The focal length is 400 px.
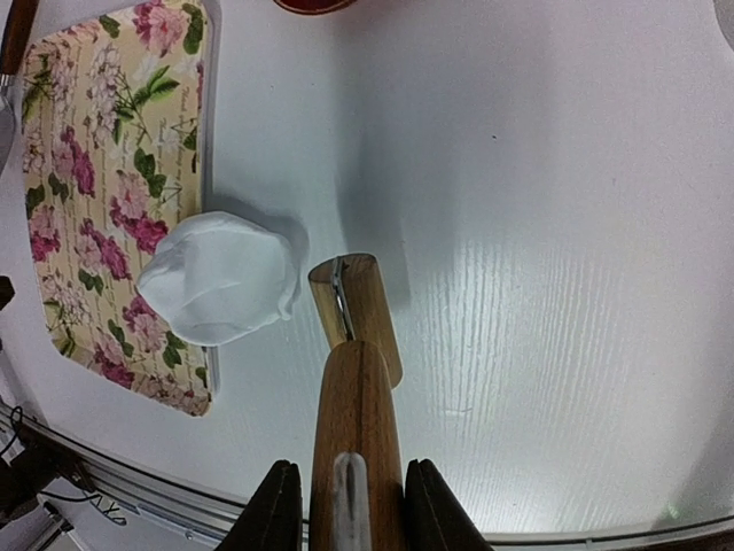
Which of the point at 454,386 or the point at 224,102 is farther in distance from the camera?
the point at 454,386

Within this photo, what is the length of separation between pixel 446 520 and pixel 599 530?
0.31 metres

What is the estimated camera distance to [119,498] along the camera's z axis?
0.41m

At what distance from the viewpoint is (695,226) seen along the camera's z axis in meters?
0.16

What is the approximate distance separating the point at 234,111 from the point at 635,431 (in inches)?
12.95

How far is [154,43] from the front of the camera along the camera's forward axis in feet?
0.67

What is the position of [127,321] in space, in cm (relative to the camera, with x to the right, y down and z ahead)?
(-18.9, 3.8, 28.6)

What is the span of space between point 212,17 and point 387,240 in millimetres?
172

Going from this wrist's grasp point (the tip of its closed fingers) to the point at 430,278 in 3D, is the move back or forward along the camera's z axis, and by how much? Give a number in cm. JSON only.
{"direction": "forward", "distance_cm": 11.9}

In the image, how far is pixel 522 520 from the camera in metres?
0.26

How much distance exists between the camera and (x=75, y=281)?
0.962 ft

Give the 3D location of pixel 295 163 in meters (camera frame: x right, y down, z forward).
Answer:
(-0.035, -0.062, 0.211)

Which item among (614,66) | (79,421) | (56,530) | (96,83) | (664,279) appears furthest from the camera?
(56,530)

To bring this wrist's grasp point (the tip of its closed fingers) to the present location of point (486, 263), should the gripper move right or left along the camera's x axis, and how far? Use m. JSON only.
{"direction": "right", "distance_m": 0.066}

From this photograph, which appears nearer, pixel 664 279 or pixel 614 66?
pixel 614 66

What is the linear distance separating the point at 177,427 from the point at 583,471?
13.38 inches

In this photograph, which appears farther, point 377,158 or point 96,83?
point 96,83

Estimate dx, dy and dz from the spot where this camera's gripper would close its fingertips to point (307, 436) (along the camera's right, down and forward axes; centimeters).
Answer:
(-4.0, 6.8, 18.3)

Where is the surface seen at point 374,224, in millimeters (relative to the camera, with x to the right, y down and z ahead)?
(8, -28, 211)

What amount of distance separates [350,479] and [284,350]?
17.2 cm

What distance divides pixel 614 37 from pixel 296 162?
0.606 feet

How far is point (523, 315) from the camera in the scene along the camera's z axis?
0.21m

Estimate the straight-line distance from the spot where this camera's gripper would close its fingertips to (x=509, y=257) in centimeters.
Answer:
14.3

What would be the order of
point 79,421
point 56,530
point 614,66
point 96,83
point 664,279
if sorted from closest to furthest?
point 614,66 < point 664,279 < point 96,83 < point 79,421 < point 56,530

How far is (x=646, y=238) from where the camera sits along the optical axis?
0.17 m

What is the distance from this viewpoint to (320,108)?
19.7cm

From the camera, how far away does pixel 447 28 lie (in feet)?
0.55
